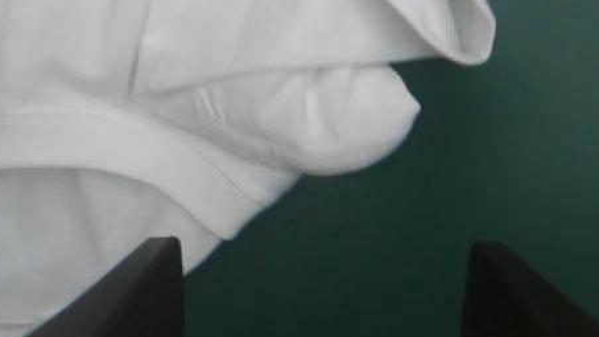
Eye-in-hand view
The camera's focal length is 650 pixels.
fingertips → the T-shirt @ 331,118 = 4.7 in
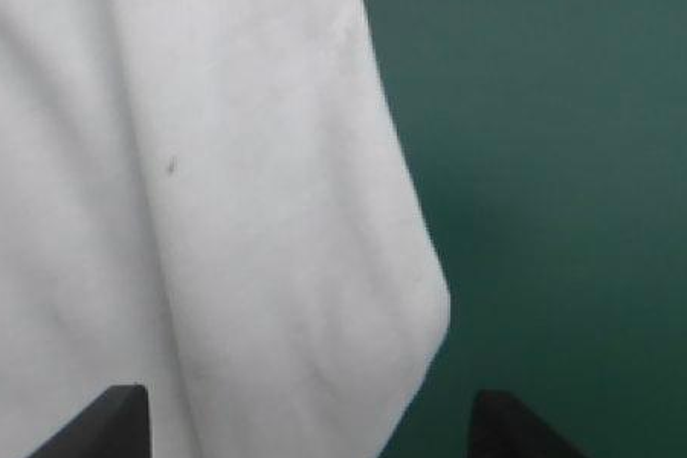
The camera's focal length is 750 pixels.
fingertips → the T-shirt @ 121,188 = 2.6 in
